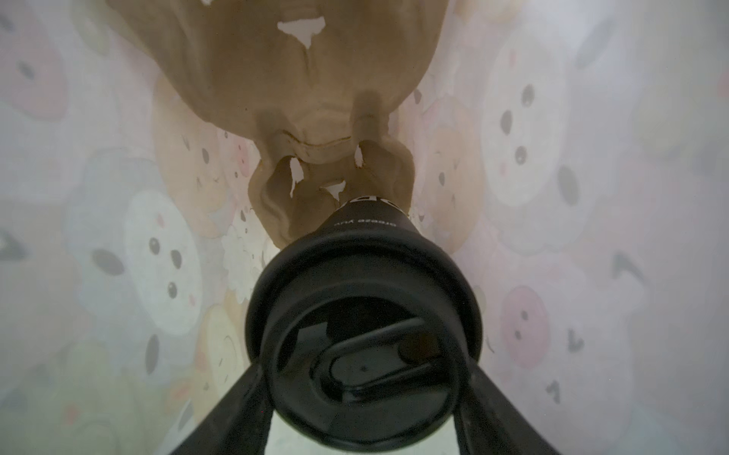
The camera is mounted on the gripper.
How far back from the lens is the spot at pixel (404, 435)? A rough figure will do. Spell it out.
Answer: Nine centimetres
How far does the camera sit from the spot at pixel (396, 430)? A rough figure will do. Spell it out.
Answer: Nine centimetres
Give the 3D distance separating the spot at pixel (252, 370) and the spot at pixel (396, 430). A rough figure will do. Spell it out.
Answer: Five centimetres
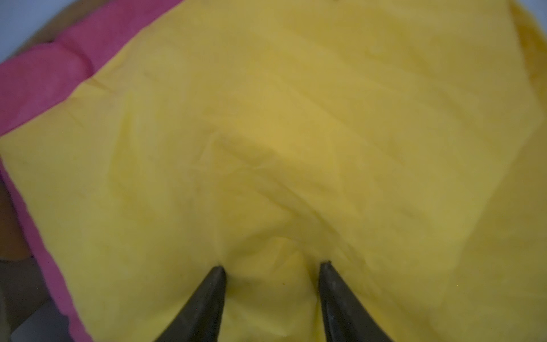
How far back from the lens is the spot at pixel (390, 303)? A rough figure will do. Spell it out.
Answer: Eight centimetres
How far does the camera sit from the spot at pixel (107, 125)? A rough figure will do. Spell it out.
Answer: Ten centimetres
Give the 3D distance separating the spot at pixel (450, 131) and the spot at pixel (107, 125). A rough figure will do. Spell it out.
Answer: Sixteen centimetres
